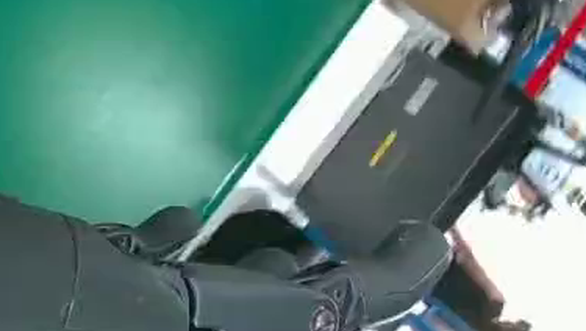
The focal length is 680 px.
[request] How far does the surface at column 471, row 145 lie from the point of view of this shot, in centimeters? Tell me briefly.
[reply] The camera sees the surface at column 471, row 145 at a depth of 100.9 centimeters.
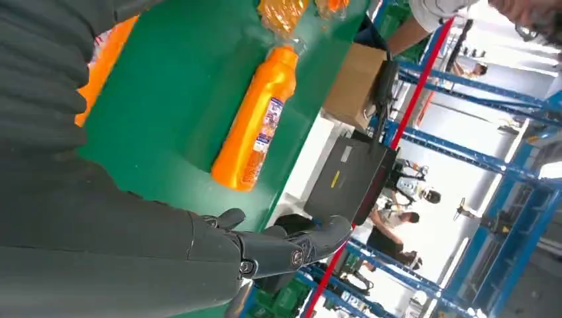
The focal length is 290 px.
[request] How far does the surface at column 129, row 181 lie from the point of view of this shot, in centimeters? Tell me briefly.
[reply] The camera sees the surface at column 129, row 181 at a depth of 37.8 centimeters.
